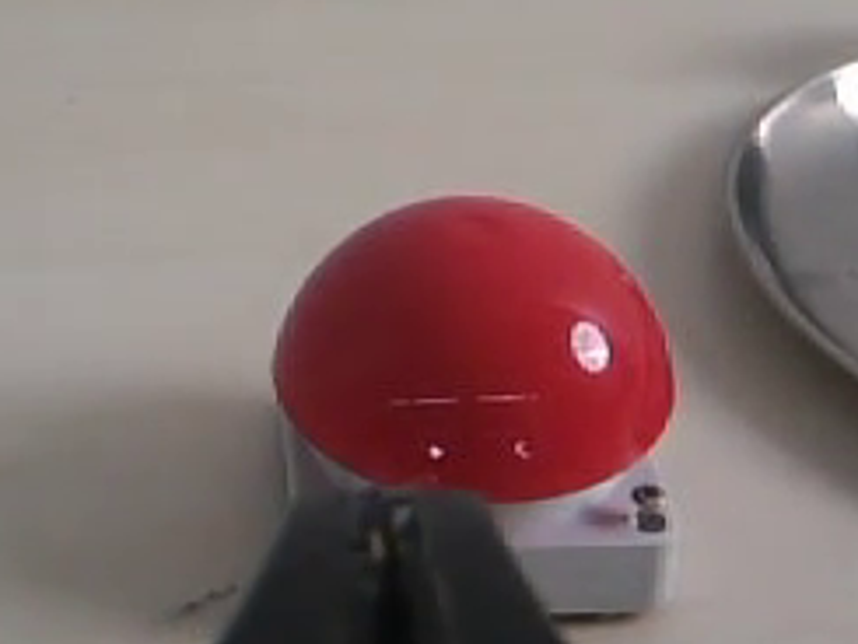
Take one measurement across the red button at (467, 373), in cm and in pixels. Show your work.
Physical size ≈ 8.2 cm
Endpoints: (296, 296), (653, 458)
Apparent size = √((653 - 296)² + (458 - 296)²) = 392 px
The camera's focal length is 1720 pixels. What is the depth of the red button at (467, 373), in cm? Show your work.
Depth = focal length · physical size / apparent size = 1720 · 8.2 / 392 = 36.0 cm
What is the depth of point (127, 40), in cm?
63.3
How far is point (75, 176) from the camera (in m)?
0.545
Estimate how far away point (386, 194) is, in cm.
53.9
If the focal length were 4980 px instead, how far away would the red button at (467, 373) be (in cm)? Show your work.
Depth = focal length · physical size / apparent size = 4980 · 8.2 / 392 = 104.2 cm
